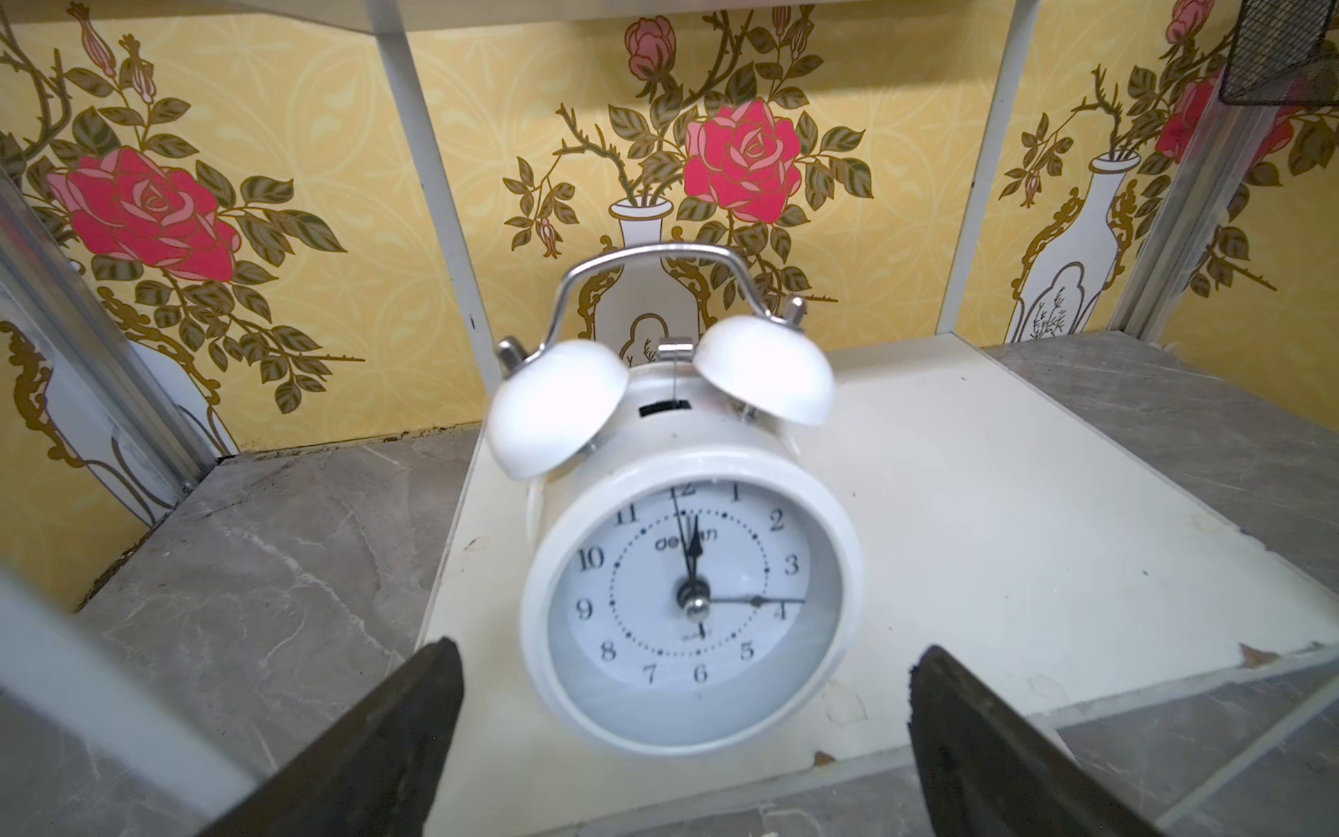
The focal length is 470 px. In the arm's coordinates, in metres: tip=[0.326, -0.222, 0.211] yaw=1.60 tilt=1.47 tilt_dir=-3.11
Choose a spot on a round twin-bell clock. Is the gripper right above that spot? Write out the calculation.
Round twin-bell clock: at (690, 600)
Where the gripper would land: (678, 737)
Offset right in the image ≈ 0.004 m
Offset up in the image ≈ 0.011 m
Image right, in the arm's axes = (cos(yaw), sin(yaw)) = (cos(1.60), sin(1.60)) = (-0.029, 1.000)
Image up, in the arm's axes = (-sin(yaw), cos(yaw)) = (-1.000, -0.029)
Move = offset right × image right + offset up × image up = 0.004 × (-0.029, 1.000) + 0.011 × (-1.000, -0.029) = (-0.011, 0.004) m
New position = tip + move = (0.326, -0.222) + (-0.011, 0.004) = (0.315, -0.218) m
Distance to move = √((-0.011)² + 0.004²) = 0.012 m
Lined up (within 0.02 m)? 0.012 < 0.02, so yes
